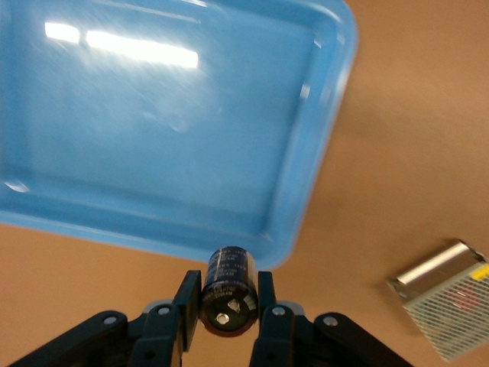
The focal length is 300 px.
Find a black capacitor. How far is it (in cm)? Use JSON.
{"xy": [227, 289], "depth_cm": 14.4}
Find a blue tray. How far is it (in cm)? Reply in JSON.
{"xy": [115, 115], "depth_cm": 28.6}
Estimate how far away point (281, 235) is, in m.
0.304
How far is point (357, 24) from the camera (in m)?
0.262
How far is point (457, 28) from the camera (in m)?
0.265
